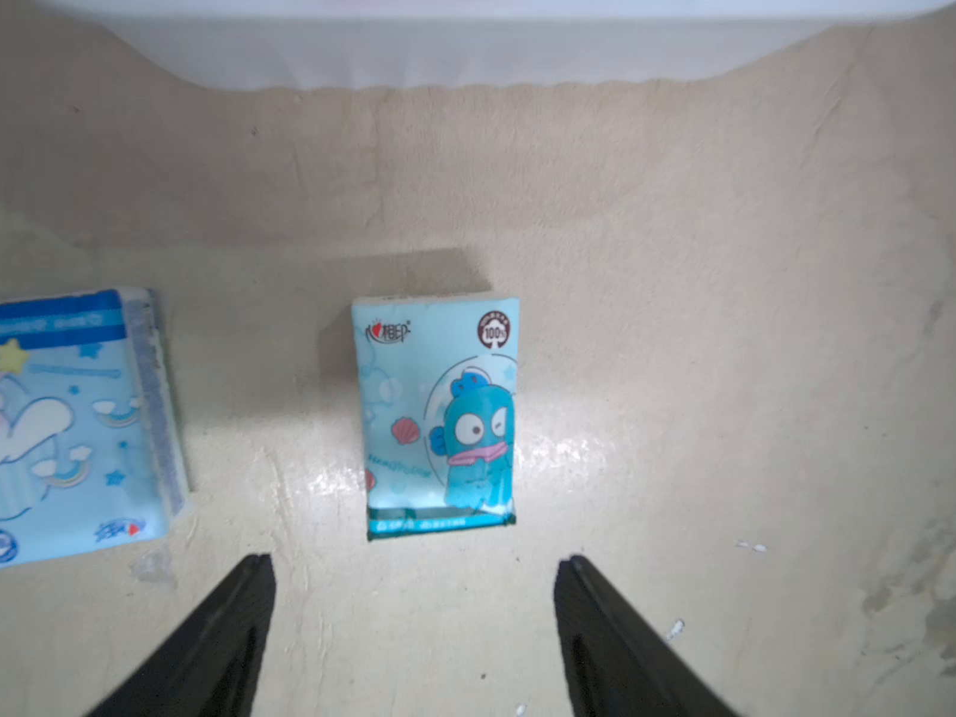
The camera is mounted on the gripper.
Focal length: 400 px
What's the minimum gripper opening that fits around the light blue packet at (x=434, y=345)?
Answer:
~4.6 centimetres
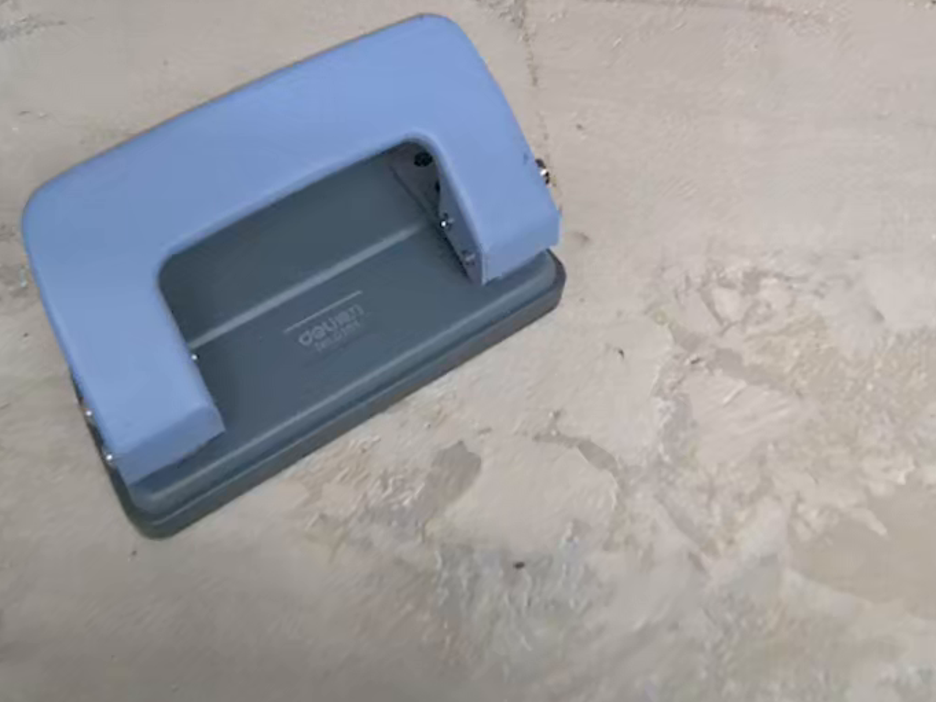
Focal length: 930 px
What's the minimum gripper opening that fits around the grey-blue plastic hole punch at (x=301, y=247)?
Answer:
~6.6 centimetres
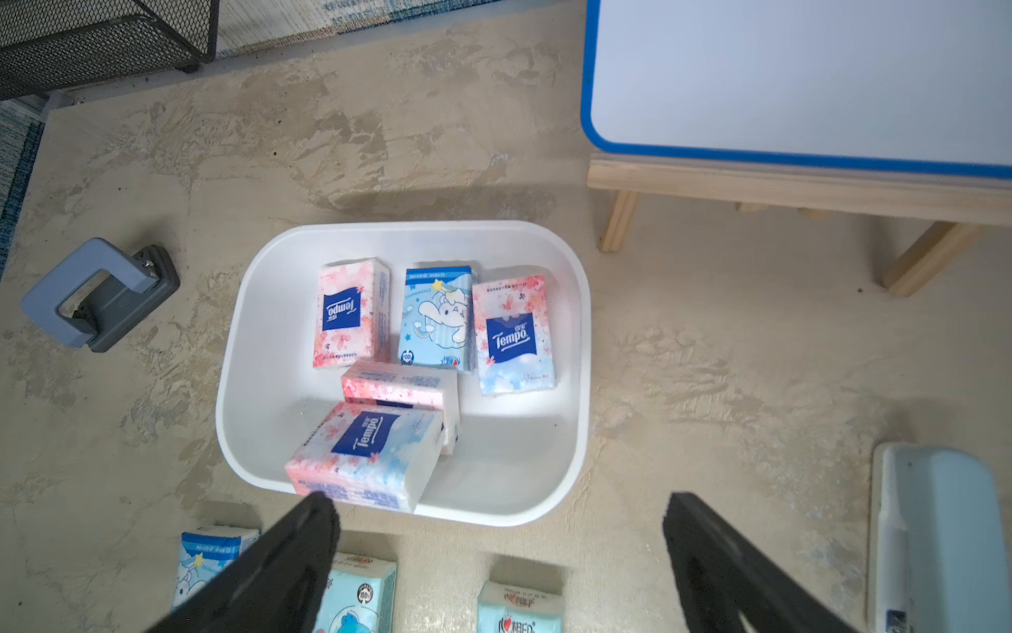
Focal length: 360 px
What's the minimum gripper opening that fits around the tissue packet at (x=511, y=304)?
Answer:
~5.2 centimetres
